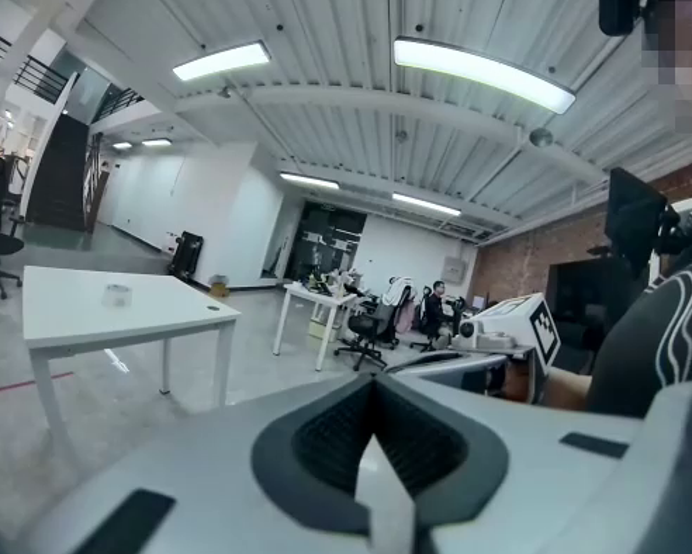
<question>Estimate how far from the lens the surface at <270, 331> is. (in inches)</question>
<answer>Looks like 109.0 in.</answer>
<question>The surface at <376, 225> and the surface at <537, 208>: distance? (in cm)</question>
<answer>312.2 cm</answer>
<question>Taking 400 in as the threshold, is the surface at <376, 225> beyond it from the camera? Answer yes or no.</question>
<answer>no</answer>
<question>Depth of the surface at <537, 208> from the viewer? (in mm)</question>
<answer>The surface at <537, 208> sits about 2465 mm away.</answer>
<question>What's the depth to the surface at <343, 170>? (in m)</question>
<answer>Around 3.704 m.</answer>
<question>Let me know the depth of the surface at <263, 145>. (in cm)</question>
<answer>Close to 350.6 cm.</answer>
